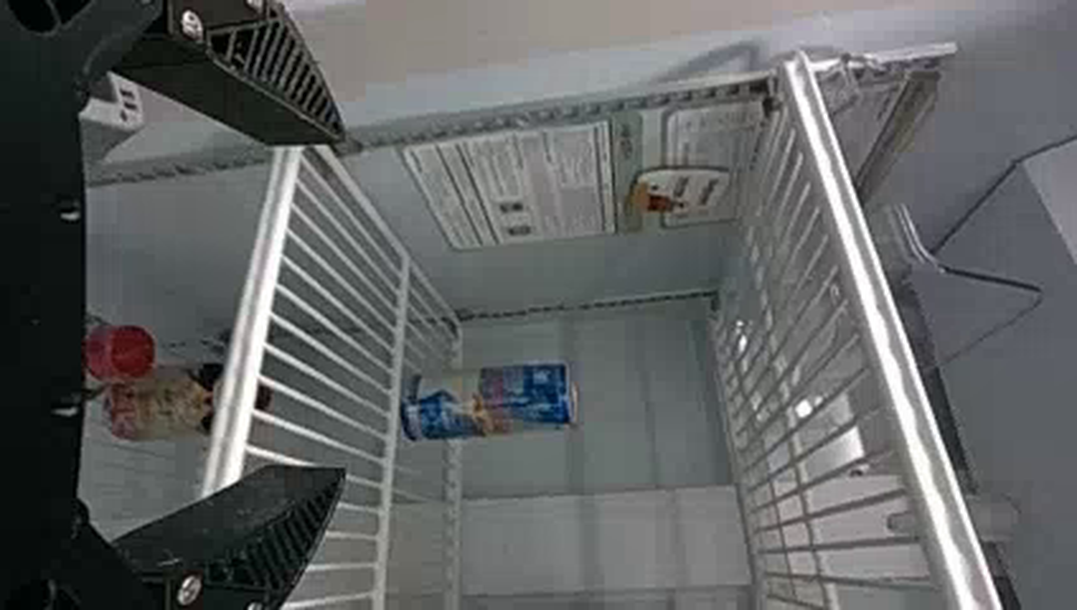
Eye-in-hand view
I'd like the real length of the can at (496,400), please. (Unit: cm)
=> 13.1 cm
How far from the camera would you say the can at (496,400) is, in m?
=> 0.412 m
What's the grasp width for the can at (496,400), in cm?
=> 5.0 cm
